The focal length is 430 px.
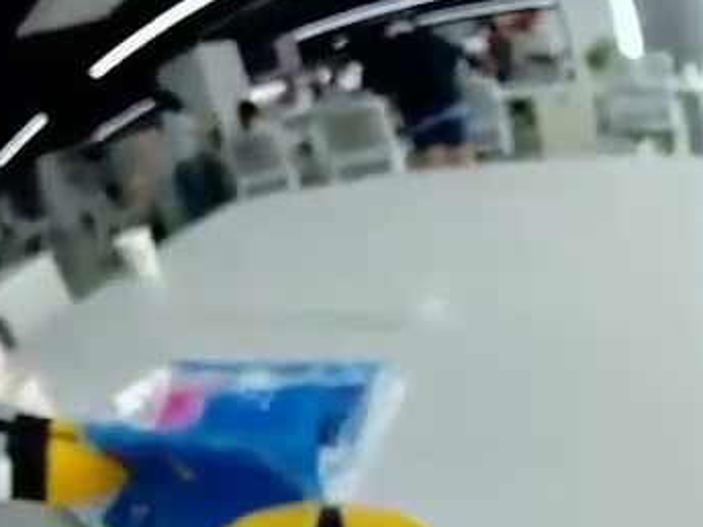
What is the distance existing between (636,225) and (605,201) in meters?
0.10

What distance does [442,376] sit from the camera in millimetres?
308

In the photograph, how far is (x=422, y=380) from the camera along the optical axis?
310 mm

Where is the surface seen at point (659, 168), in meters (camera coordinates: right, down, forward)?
(0.562, -0.190, 0.637)

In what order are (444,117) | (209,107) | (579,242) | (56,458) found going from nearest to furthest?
(56,458) → (579,242) → (444,117) → (209,107)

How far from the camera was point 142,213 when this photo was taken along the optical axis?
3.71 m

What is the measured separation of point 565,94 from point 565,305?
8.999ft

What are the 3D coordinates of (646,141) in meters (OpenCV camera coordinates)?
(1.973, -0.867, 2.340)

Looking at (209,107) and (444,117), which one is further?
(209,107)

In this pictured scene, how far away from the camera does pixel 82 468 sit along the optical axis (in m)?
0.15

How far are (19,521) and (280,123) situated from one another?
2935mm

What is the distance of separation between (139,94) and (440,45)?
11.853 ft

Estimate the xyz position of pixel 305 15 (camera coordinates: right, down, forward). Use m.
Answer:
(-0.482, -2.943, 4.496)

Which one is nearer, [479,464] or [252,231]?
[479,464]

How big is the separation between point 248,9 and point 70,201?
119.48 inches

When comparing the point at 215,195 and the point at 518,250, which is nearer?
the point at 518,250

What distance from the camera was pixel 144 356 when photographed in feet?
1.52

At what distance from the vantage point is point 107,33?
3331 mm

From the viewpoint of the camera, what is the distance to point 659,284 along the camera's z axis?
0.33 meters

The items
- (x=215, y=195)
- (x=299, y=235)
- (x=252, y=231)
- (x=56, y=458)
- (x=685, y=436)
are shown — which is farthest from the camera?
(x=215, y=195)

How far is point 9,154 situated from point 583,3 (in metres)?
6.75

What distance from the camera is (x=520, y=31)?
437.5 centimetres

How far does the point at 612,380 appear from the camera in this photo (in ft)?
0.82
